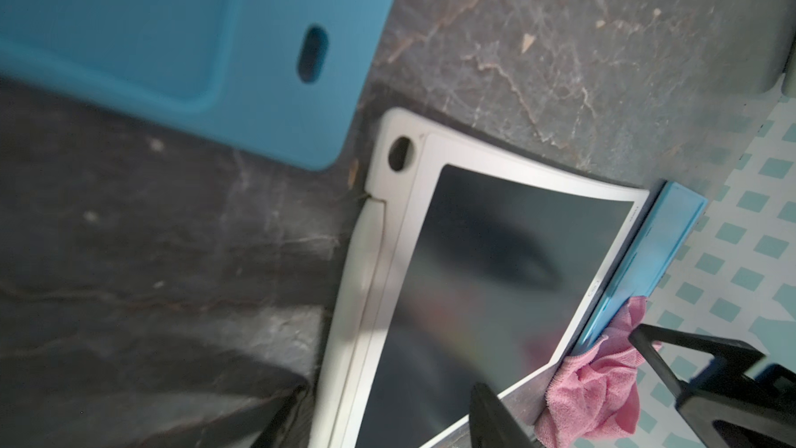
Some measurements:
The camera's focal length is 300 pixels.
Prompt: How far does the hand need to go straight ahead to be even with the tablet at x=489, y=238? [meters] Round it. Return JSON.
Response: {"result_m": 0.03}

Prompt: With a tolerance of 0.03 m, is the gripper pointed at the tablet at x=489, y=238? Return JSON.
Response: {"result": false}

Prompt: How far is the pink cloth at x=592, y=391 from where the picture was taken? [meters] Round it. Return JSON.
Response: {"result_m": 0.30}

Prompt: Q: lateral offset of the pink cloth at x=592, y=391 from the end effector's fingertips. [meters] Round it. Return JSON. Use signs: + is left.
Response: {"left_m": -0.21}

